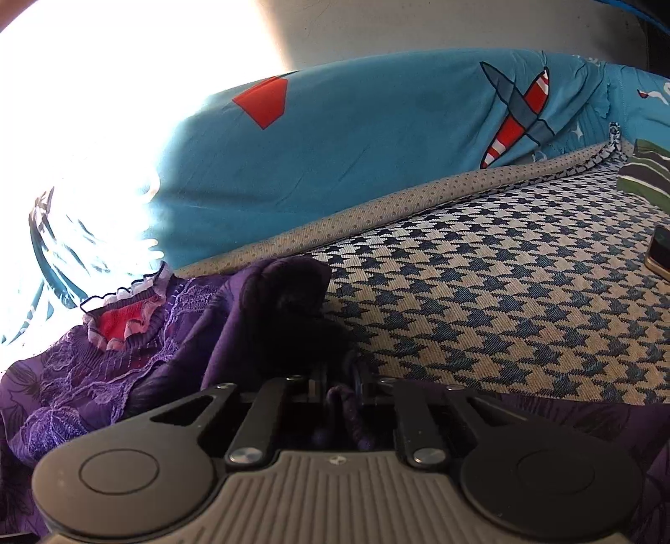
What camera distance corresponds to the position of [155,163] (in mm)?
274

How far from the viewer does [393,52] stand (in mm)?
315

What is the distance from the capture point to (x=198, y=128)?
27.1cm

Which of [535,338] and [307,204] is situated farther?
[307,204]

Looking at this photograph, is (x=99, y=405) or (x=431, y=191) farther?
(x=431, y=191)

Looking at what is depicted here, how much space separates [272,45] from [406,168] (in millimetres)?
230

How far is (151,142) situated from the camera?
0.880 feet

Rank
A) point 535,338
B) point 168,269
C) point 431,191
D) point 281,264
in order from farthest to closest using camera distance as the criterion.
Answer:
point 431,191, point 168,269, point 535,338, point 281,264

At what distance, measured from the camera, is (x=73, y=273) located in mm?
292

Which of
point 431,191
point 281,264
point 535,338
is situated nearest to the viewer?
point 281,264

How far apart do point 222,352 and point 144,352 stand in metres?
0.137

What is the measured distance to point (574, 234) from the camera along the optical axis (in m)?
0.208

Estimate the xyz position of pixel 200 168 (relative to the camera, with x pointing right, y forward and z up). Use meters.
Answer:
(-0.139, 0.283, 0.125)

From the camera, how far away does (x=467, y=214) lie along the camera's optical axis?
272 mm

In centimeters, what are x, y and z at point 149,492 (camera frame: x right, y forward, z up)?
(-3.3, 4.0, -3.6)

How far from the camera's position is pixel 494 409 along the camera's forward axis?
0.072m

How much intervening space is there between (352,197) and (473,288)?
0.541 ft

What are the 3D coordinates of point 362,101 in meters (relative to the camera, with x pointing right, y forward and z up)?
(0.028, 0.282, 0.195)

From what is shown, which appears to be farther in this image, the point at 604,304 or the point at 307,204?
the point at 307,204

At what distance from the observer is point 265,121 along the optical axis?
0.278m

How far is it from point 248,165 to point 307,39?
0.192 meters

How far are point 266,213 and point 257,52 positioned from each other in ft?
0.706

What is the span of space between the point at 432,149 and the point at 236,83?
0.246 metres
